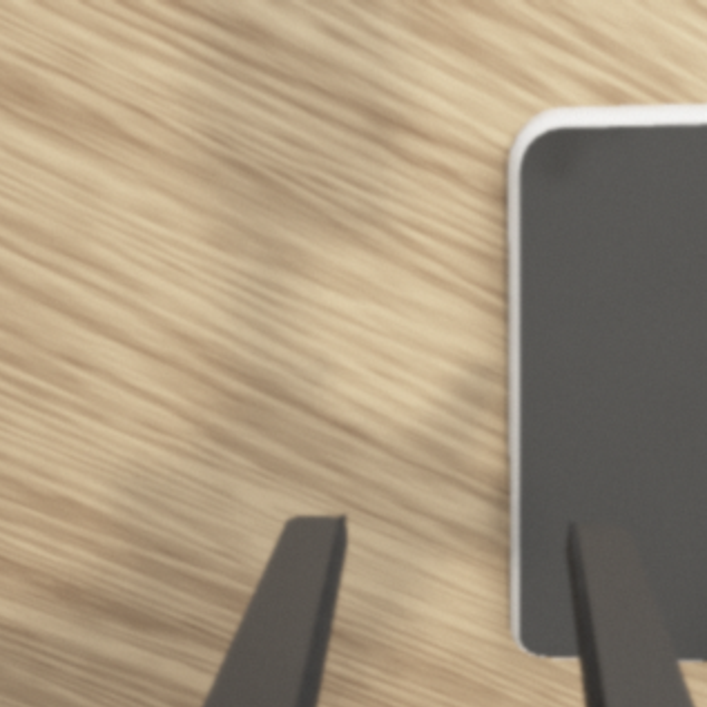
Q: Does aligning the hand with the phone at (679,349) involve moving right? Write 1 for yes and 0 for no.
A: 1
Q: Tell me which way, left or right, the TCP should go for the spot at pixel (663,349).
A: Right.
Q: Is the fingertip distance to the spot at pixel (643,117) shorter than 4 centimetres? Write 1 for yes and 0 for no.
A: 0
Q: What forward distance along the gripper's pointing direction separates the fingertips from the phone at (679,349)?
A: ~80 millimetres.
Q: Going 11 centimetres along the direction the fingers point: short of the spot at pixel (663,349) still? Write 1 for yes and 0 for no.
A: 0
